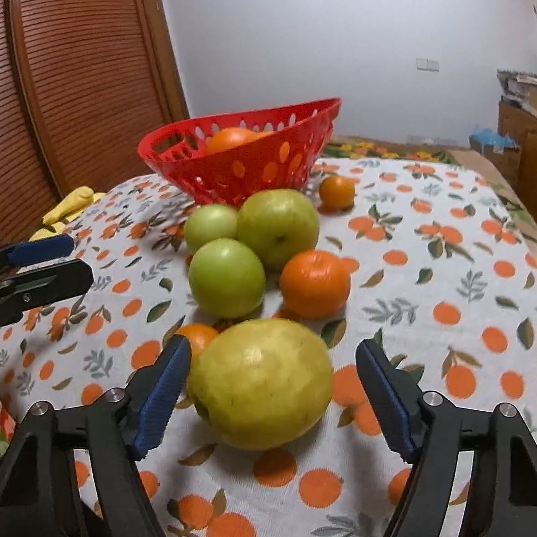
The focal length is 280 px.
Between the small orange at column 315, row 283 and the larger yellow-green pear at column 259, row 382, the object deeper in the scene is the small orange.
